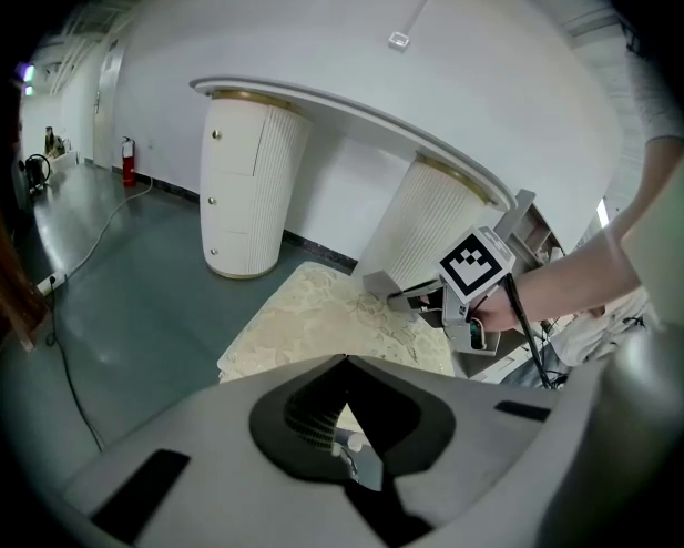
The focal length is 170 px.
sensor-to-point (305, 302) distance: 9.7 inches.
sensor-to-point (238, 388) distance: 2.5 inches.
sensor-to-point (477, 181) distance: 12.5 inches.
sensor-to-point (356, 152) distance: 30.2 inches.
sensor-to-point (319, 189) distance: 35.7 inches.
